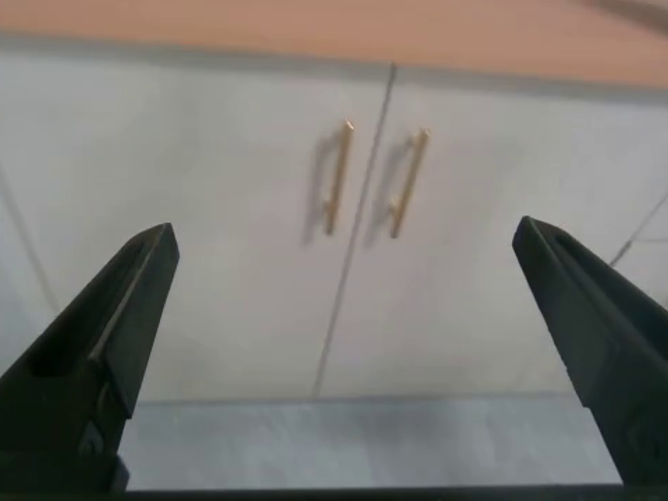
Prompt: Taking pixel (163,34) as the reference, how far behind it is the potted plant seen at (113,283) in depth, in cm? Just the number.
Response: No potted plant visible

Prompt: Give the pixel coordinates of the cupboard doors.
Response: (359,308)

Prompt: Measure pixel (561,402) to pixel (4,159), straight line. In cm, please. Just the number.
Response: 118.4

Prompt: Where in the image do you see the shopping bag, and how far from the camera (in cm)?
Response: No shopping bag in this image

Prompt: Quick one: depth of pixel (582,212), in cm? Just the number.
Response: 62.0

